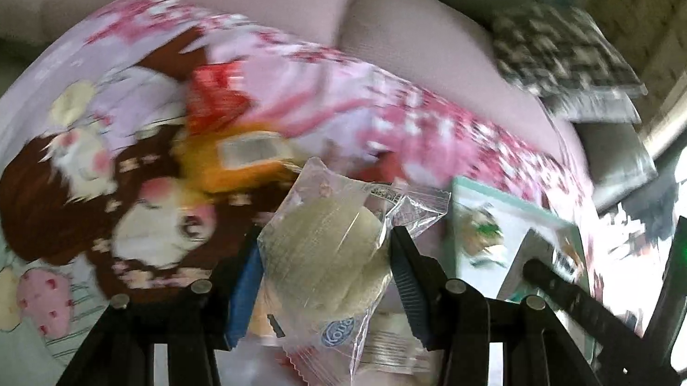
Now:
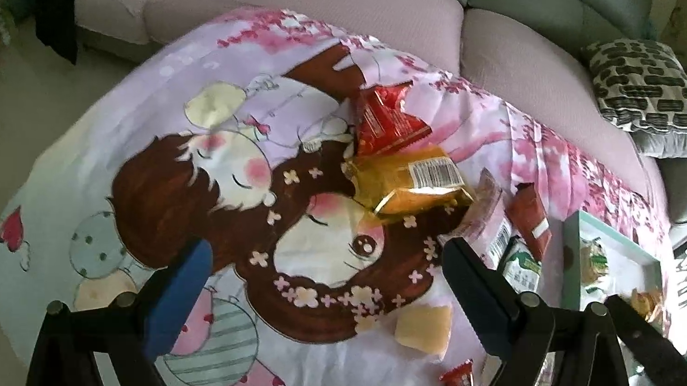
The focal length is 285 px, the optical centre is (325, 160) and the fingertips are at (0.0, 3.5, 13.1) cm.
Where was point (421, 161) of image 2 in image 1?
[233, 137]
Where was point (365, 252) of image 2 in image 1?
[192, 233]
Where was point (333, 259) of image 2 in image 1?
[163, 241]
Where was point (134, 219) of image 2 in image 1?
[12, 220]
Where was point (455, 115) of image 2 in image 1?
[308, 85]
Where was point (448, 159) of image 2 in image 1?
[270, 133]
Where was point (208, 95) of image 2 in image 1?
[68, 94]
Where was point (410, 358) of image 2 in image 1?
[248, 341]
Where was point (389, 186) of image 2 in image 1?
[205, 166]
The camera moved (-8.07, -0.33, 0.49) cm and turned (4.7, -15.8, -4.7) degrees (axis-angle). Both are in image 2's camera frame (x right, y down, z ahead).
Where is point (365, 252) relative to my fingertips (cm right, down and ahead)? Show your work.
Match in image 1: (192, 233)
Lens distortion: too large to triangulate
Estimated depth ≈ 20.8 cm
Right of the camera ≈ 3.1 cm
Down from the camera ≈ 7.0 cm
From the fingertips = (right, down, depth) − fingertips = (3.1, 7.0, 20.8) − (0.0, 3.5, 13.1) = (3.1, 3.5, 7.7) cm
Between the fingers? no
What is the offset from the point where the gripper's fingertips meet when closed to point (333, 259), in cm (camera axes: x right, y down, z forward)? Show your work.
Match in image 1: (163, 241)
Lens distortion: too large to triangulate
Estimated depth ≈ 20.1 cm
Right of the camera ≈ 0.6 cm
Down from the camera ≈ 7.3 cm
From the fingertips = (right, down, depth) − fingertips = (0.6, 7.3, 20.1) − (0.0, 3.5, 13.1) = (0.6, 3.8, 7.0) cm
Between the fingers? no
